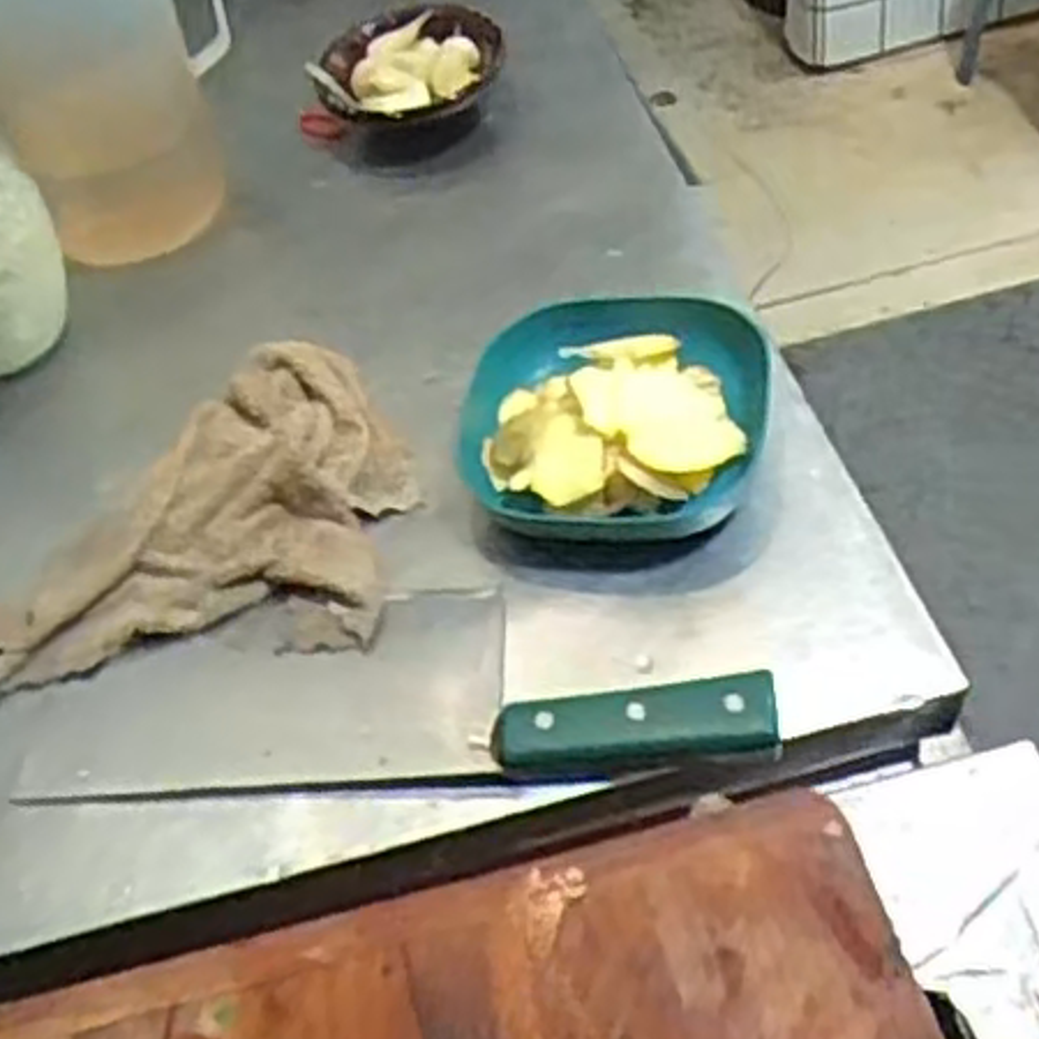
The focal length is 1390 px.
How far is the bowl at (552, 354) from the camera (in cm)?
64.8
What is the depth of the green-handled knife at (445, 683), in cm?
57.8
